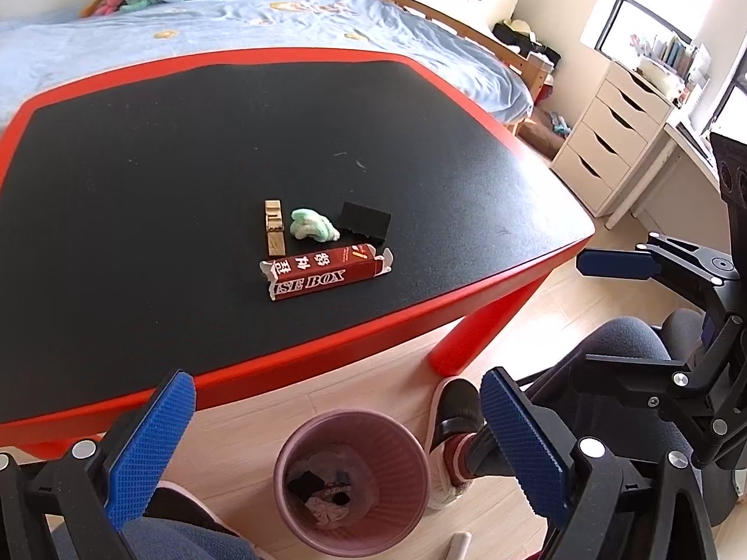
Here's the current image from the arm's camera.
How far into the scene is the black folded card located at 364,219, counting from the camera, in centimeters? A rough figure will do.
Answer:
28
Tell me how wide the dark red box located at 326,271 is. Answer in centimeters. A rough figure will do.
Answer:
3
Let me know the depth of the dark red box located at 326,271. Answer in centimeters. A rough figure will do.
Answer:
24
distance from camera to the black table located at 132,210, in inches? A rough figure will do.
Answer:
10
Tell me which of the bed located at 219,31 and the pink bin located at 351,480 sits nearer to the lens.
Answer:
pink bin
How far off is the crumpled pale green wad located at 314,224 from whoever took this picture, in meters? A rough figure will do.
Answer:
0.26
